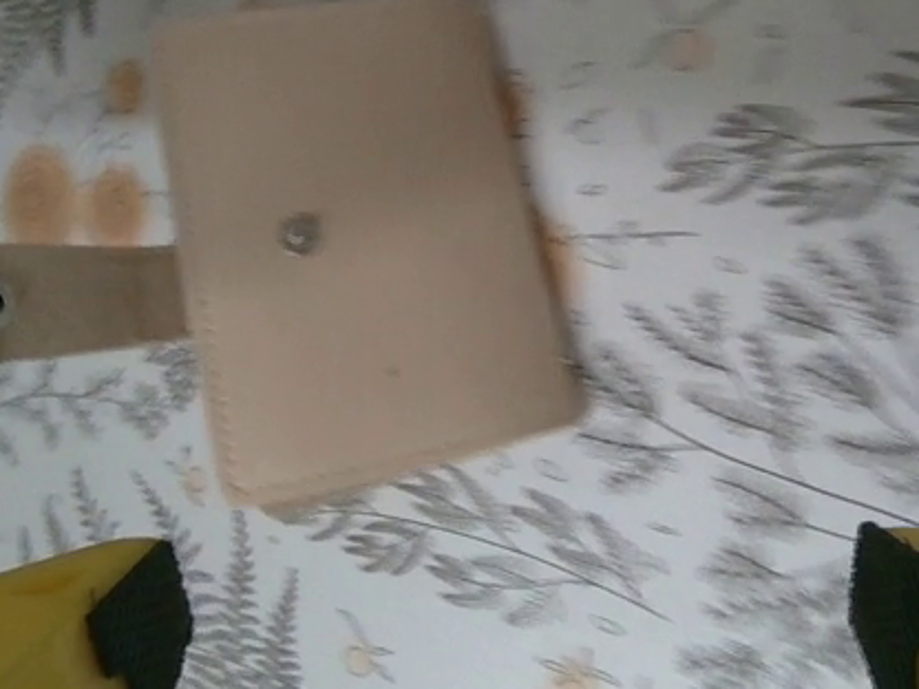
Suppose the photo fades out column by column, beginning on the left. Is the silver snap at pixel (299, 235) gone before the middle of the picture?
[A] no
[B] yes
B
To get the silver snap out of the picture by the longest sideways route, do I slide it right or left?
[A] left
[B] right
B
